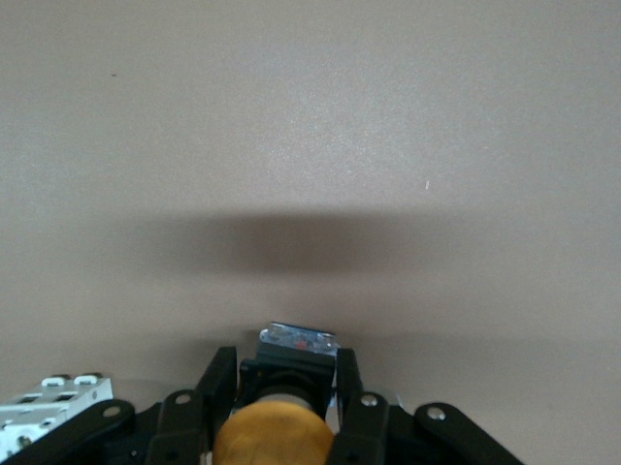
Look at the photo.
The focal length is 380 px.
Prompt: Say the depth of the spot at pixel (60, 117).
Response: approx. 175 millimetres

Prompt: Say the depth of the yellow button @ (272, 436).
Response: approx. 106 millimetres

Prompt: Say the depth of the spot at pixel (474, 44).
Response: approx. 165 millimetres

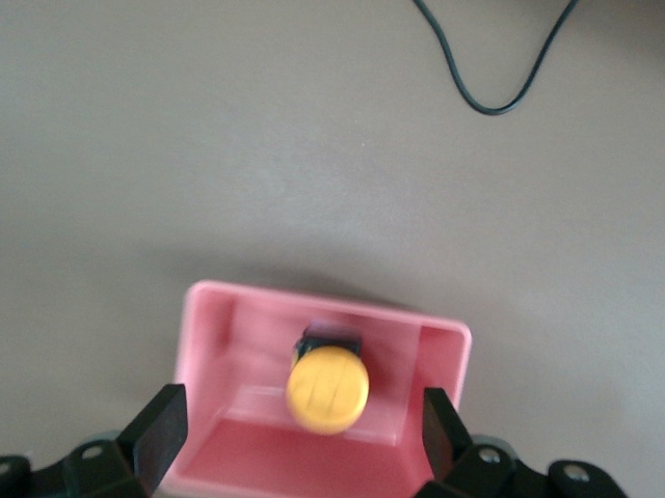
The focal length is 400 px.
Prompt: Say the depth of the yellow button @ (327, 389).
Response: approx. 191 millimetres

Prompt: Say the depth of the box @ (213, 343).
Response: approx. 237 millimetres

Prompt: Say the depth of the spot at pixel (235, 474).
Response: approx. 223 millimetres

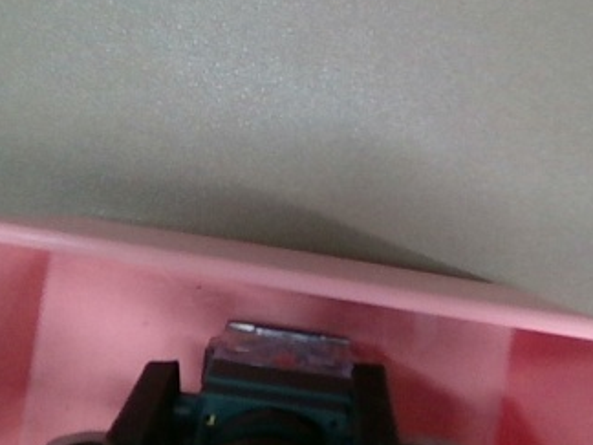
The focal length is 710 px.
Prompt: Say the depth of the spot at pixel (480, 251).
Response: approx. 192 millimetres

Prompt: Say the depth of the spot at pixel (379, 107).
Response: approx. 187 millimetres

Prompt: Say the depth of the spot at pixel (172, 251).
Response: approx. 136 millimetres

